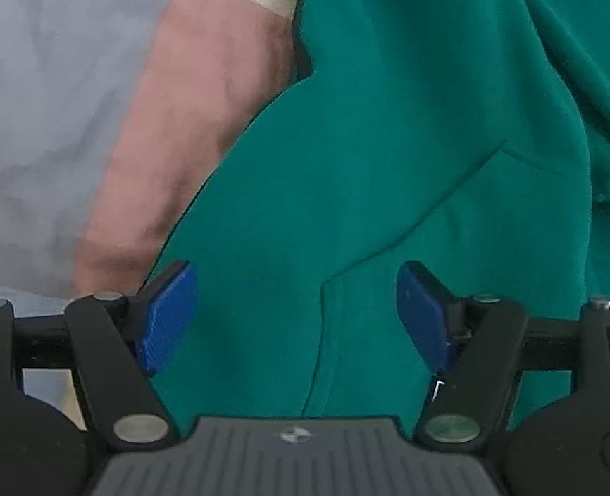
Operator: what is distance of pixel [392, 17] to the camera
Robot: 26.9 cm.
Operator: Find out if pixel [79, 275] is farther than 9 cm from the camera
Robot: Yes.
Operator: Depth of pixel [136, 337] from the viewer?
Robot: 9.9 cm.
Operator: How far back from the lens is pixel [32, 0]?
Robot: 20.0 cm.
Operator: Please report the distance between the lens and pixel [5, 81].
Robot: 19.2 cm.
